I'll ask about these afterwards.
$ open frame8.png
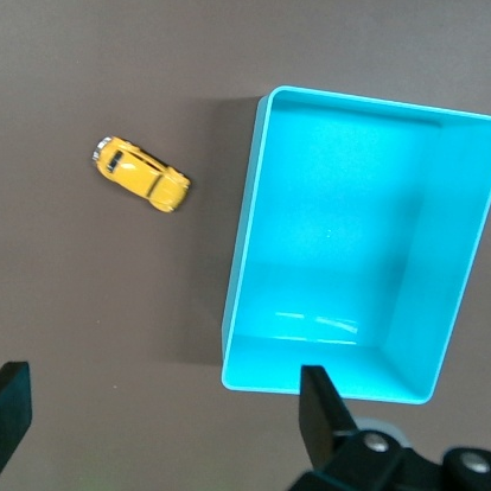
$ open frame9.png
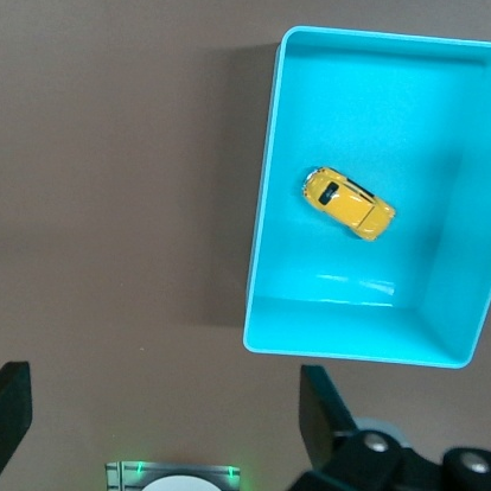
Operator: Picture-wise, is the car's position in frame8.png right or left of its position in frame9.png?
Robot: Left
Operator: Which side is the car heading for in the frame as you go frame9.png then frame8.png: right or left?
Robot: Left
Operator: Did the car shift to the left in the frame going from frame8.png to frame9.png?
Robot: No
